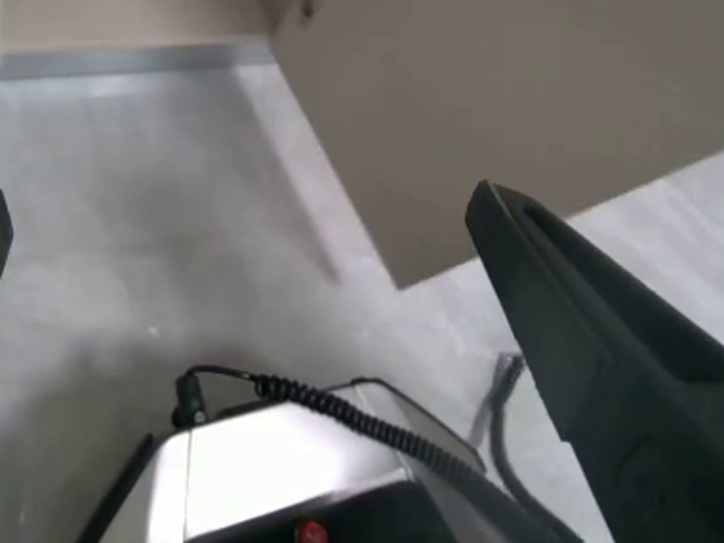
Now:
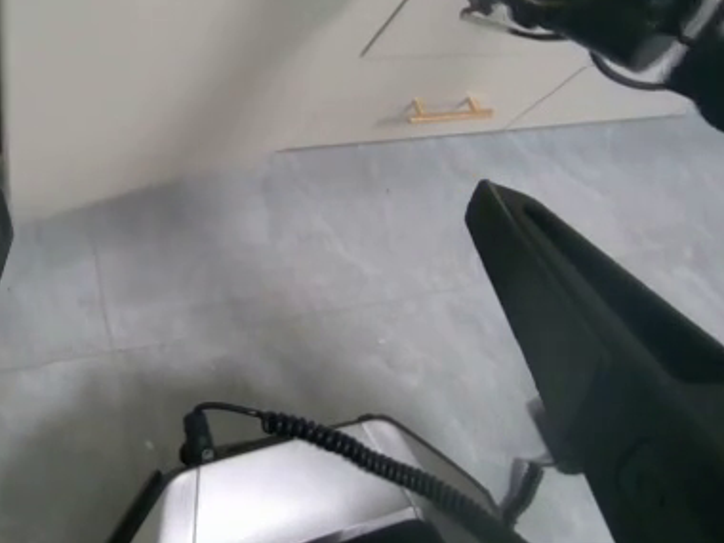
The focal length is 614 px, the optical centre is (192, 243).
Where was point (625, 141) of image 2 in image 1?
hidden
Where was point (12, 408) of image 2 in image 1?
[20, 296]
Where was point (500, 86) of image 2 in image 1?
out of view
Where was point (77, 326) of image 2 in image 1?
[81, 222]
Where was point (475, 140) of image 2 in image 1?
hidden
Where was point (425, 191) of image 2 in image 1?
hidden
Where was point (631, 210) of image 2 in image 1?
hidden
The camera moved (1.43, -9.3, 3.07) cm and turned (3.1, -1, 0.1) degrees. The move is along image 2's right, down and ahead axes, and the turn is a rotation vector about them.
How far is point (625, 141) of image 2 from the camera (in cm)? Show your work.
In image 1: hidden, so can't triangulate
Depth ~ 124.6 cm
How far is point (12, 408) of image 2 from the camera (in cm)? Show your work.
In image 1: (20, 296)
Lens distortion: small
With the camera's turn undone = (20, 296) rotated by (-3.1, 1, -0.1) degrees = (31, 330)
Shift in y = 330 - 408 = -78 px
Pixels from centre = 330 - 243 = 87 px
Depth = (focal length * move down - pixels from centre * move ahead) / shift = (614 * (-9.3) - 87 * 3.07) / (-78) = (-5710.2 - 267.09) / (-78) = -5977.29 / (-78) = 76.6 cm
